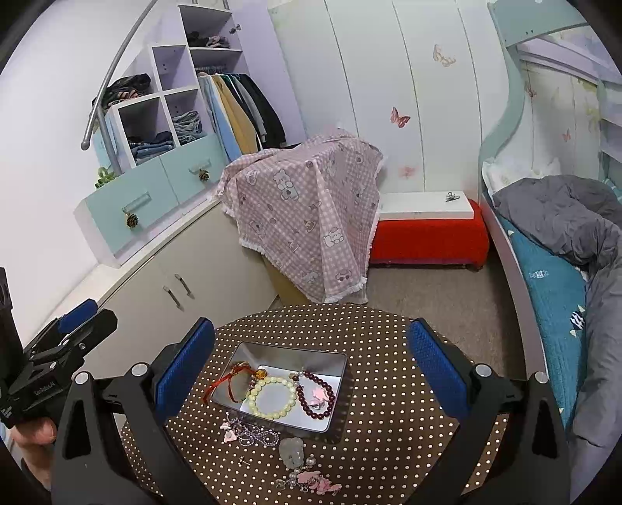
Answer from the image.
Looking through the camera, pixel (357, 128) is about 1326 millimetres away.
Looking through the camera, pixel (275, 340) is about 364 millimetres away.
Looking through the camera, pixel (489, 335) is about 856 millimetres away.
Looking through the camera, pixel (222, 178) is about 1003 millimetres away.
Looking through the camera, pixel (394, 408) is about 225 millimetres away.
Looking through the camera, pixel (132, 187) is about 691 millimetres away.
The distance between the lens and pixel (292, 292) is 1295 millimetres.
